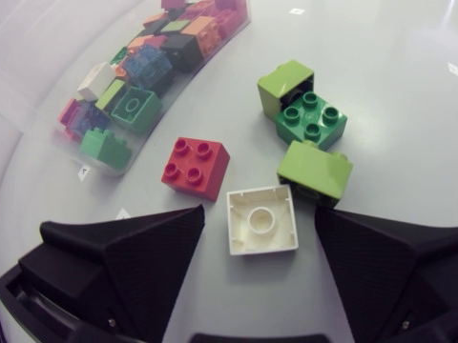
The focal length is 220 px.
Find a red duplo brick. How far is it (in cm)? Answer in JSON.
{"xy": [195, 170], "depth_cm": 11.7}
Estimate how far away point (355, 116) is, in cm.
13.9
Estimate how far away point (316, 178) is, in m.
0.093
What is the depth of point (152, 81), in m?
0.140
